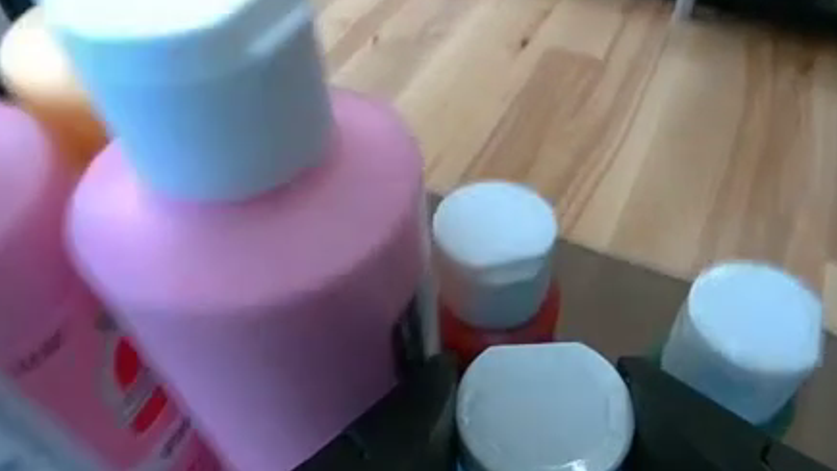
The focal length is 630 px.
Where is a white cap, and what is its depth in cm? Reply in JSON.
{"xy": [177, 12], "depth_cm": 6.3}
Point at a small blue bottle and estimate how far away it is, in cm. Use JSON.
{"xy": [545, 414], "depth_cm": 9.1}
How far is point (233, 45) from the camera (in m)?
0.063
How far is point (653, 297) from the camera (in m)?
0.149
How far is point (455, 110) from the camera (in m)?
0.328
